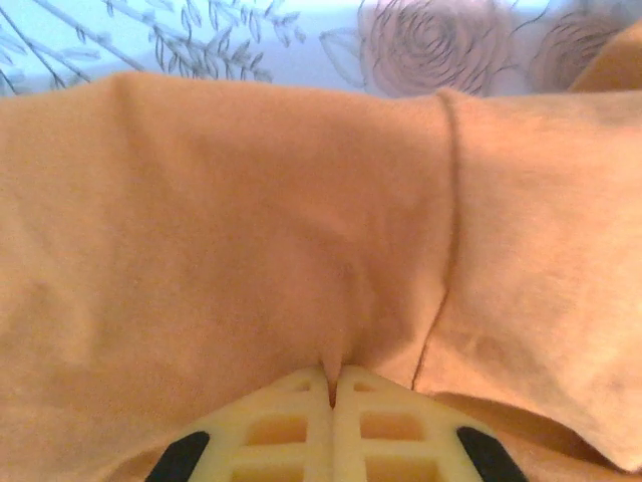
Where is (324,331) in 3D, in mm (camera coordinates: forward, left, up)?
(96, 0, -22)

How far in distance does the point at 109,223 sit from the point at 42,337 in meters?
0.03

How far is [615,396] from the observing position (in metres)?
0.09

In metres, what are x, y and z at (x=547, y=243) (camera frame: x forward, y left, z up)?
(0.090, -0.052, 0.000)

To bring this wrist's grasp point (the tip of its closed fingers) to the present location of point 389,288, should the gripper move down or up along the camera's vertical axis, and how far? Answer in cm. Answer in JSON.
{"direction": "up", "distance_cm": 2.3}

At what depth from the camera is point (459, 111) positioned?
93mm

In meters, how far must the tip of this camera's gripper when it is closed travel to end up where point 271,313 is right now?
0.02

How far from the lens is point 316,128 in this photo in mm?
92

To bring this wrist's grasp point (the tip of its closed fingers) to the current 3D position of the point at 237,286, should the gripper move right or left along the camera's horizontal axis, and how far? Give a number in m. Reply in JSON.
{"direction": "left", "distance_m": 0.023}

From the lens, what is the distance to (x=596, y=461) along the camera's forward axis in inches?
3.97

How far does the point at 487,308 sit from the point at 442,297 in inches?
0.41

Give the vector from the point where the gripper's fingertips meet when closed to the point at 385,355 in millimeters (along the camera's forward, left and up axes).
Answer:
(3, -13, 6)

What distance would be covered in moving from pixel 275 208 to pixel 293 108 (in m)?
0.02

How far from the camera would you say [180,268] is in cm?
9.3

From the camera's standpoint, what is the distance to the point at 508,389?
98 millimetres

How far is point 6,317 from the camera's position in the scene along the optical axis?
9.1 centimetres

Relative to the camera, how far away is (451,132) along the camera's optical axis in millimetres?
93

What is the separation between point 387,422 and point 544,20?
0.11m

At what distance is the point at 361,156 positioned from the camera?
93 millimetres

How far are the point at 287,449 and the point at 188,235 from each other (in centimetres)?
5.4

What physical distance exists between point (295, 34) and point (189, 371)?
0.09 meters

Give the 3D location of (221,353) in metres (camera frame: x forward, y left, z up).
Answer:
(0.095, 0.025, -0.027)
